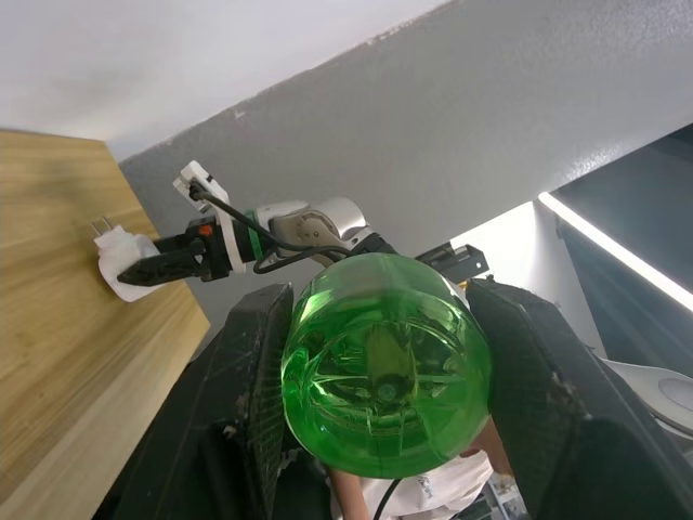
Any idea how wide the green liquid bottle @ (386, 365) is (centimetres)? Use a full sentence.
To fit around the green liquid bottle @ (386, 365), the fingers should spread 3.9 centimetres.
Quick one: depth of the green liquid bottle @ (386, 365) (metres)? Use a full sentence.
The depth of the green liquid bottle @ (386, 365) is 0.081 metres.
